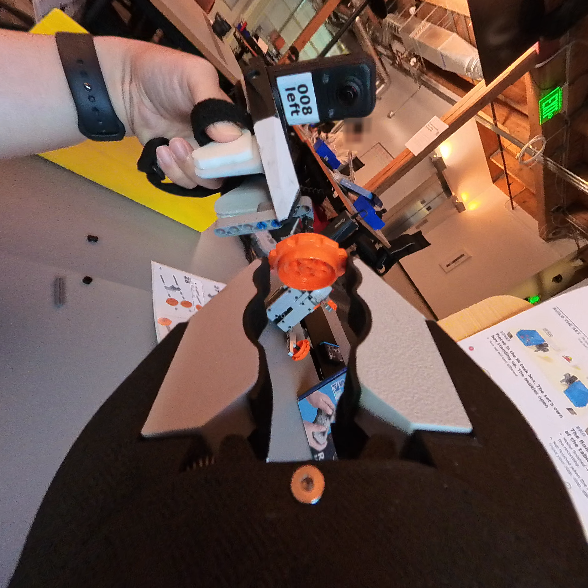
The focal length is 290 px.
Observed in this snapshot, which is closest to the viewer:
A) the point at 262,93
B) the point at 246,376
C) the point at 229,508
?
the point at 229,508

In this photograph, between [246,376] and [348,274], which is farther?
[348,274]

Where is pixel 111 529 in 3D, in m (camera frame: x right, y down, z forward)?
(-0.028, 0.037, 0.048)

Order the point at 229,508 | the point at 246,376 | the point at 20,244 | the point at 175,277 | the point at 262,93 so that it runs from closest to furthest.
1. the point at 229,508
2. the point at 246,376
3. the point at 262,93
4. the point at 20,244
5. the point at 175,277

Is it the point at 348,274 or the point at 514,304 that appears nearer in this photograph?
the point at 348,274

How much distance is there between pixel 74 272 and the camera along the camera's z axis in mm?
310

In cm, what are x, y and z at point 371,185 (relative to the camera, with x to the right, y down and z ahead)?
(98.9, -138.1, 352.3)

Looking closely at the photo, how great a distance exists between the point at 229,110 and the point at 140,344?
24.9 cm

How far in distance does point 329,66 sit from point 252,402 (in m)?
0.250

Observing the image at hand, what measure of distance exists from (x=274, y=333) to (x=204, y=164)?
35.6cm

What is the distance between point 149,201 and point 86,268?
168 mm

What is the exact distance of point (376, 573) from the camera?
0.041 meters

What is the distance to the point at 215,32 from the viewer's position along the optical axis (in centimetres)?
179.1

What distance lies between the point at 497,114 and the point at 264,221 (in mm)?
6523

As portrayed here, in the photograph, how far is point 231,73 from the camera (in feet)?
4.476

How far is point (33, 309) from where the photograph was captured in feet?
0.871

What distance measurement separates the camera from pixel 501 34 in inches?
94.69

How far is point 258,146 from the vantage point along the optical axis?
15.8 cm

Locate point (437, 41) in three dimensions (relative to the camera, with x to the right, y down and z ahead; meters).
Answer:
(2.019, -3.554, 3.768)

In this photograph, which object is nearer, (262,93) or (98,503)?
(98,503)

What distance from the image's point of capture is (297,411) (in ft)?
1.393

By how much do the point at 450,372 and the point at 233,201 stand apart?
0.173 metres

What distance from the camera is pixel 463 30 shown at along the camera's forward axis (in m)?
4.109
